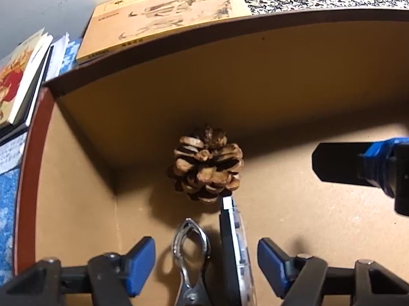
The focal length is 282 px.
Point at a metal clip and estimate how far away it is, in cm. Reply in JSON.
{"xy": [191, 263], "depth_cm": 18.6}
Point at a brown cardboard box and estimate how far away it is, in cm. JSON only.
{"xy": [274, 75], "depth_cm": 17.0}
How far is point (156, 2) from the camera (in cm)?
37.4
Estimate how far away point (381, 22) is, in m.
0.143
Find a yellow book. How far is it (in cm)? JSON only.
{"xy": [168, 15], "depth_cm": 34.8}
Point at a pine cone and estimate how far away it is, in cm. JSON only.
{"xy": [208, 165], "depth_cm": 18.2}
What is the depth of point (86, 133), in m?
0.172
